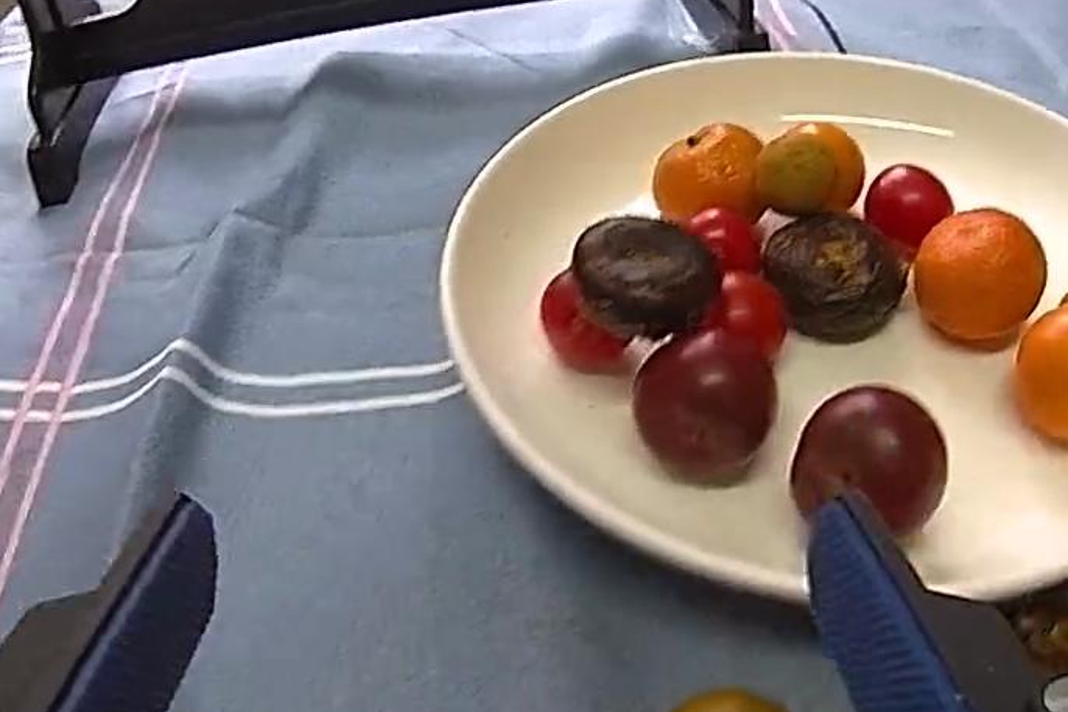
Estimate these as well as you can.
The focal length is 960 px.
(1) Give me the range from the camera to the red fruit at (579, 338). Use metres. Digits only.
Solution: 0.276
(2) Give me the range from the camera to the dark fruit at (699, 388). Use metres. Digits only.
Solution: 0.237
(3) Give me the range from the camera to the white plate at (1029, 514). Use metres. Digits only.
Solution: 0.229
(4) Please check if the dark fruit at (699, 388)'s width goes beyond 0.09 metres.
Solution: nope
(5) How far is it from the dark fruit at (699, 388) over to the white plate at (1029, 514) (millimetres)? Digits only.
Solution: 102
